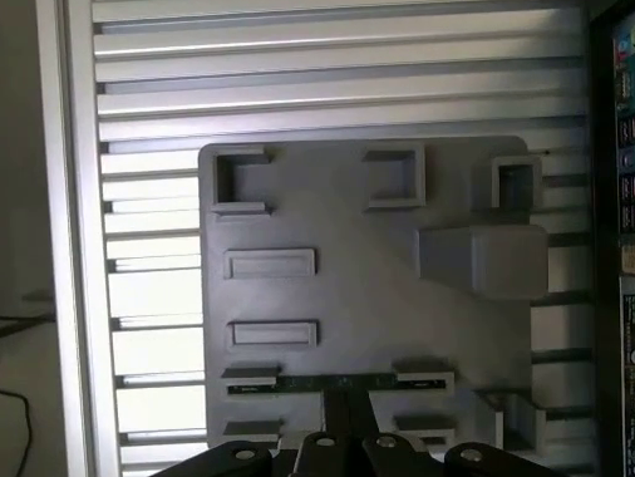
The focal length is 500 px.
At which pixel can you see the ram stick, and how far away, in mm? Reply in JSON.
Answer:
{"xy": [301, 382], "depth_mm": 319}

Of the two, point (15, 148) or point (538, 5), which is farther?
point (15, 148)

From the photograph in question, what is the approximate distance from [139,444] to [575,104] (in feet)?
1.232

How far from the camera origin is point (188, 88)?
33.4 centimetres

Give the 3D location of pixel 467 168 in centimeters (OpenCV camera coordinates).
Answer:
(9.8, -4.5, 32.7)

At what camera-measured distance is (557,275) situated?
0.336 m

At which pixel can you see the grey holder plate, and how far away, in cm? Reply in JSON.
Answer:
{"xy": [359, 310], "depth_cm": 32.3}

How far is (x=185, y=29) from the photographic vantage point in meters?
0.335

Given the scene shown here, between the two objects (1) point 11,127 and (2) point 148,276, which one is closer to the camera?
(2) point 148,276

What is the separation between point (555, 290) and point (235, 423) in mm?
233

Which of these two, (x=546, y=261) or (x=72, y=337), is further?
(x=72, y=337)

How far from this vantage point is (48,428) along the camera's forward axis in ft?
4.020

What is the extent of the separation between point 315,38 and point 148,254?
0.604 ft

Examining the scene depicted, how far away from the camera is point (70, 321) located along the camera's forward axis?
1.079 ft

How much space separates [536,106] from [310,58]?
0.155 meters

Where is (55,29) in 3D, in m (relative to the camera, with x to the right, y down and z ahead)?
(-0.176, -0.140, 0.329)

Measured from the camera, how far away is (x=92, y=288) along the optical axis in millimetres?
330

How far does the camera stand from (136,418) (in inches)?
13.00

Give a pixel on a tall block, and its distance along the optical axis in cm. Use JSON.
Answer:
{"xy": [480, 259], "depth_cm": 19.0}

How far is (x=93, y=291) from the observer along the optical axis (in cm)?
33.0
